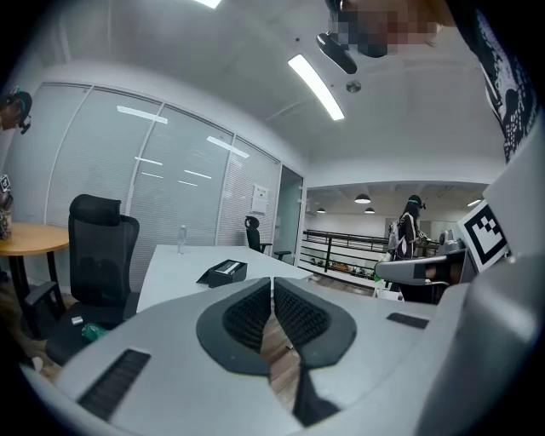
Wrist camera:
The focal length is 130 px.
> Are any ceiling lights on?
Yes, they are.
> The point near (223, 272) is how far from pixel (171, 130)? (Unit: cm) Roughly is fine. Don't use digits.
One hundred seventy-four centimetres
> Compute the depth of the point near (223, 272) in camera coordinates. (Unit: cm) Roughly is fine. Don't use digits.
Fifty-five centimetres
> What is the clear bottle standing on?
The white table.
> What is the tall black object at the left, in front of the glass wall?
It is a black office chair with a headrest.
